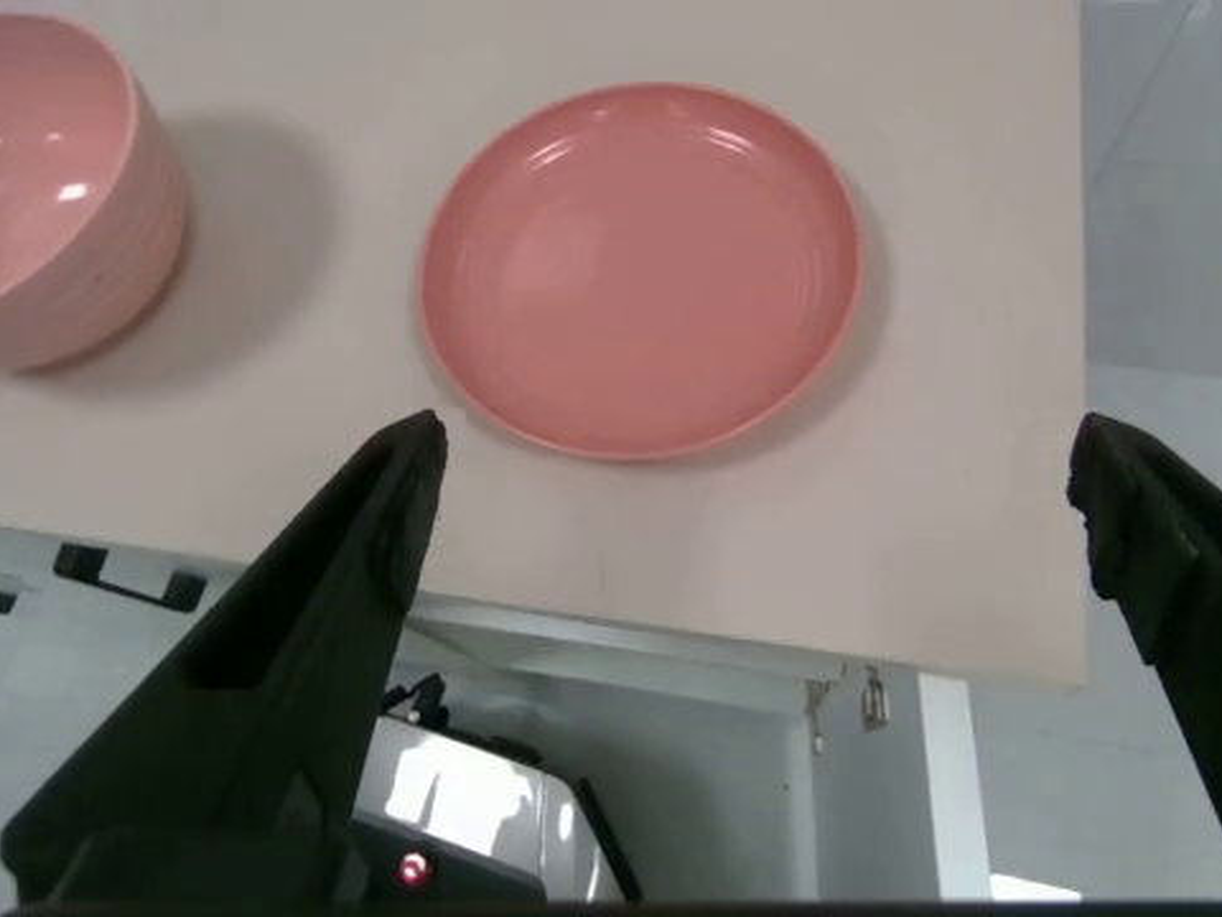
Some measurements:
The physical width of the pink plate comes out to 170 millimeters.
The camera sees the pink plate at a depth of 347 millimeters.
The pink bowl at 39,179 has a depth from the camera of 356 millimeters.
